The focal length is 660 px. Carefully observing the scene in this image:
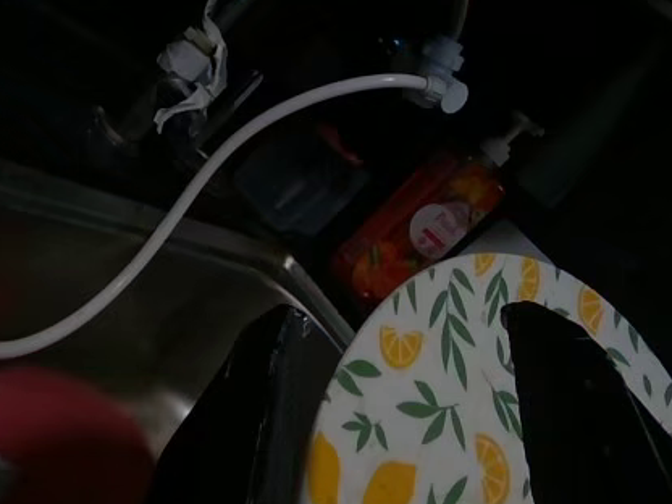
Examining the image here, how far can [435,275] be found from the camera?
175 mm

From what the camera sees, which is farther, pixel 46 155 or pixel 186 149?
pixel 186 149

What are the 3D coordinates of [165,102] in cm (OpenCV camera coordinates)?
(-12.2, -10.7, 46.3)

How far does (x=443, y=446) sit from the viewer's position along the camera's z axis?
165 mm

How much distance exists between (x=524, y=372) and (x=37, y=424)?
16.19 inches

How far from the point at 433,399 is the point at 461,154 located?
552 millimetres

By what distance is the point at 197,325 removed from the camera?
618 mm

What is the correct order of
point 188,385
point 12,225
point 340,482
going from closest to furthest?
point 340,482 < point 12,225 < point 188,385

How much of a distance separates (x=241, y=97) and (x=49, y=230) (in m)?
0.153

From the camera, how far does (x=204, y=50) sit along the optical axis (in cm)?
46.0

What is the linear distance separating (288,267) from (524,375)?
589 mm

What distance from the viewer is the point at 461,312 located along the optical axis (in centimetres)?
18.2

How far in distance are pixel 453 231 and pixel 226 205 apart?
10.08 inches

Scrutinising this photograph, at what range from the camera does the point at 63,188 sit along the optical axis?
41.6 centimetres

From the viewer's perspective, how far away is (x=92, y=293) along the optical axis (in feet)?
1.577

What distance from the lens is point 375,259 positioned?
0.701 m

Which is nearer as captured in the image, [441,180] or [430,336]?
[430,336]

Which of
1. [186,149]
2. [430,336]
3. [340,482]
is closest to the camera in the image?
[340,482]

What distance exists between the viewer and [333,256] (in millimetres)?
731

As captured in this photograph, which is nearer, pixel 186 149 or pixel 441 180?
pixel 186 149

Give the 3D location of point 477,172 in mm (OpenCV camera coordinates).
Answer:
(151, -86, 695)

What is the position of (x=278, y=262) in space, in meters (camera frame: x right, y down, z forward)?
(-0.059, 0.010, 0.675)

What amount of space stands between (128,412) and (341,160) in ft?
1.027
